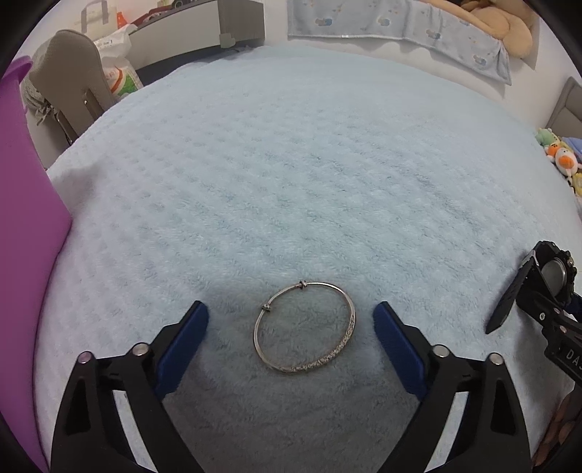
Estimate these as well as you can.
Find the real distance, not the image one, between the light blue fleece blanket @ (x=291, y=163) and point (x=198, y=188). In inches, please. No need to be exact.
3 inches or so.
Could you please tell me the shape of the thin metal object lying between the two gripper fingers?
It is a round, open ring.
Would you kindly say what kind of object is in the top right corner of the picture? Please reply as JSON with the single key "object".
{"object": "plush toy"}
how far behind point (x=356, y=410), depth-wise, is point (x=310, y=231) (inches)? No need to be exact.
That's about 2 inches.
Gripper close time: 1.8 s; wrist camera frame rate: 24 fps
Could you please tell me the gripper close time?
1.8 s
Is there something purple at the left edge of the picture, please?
Yes, there is.
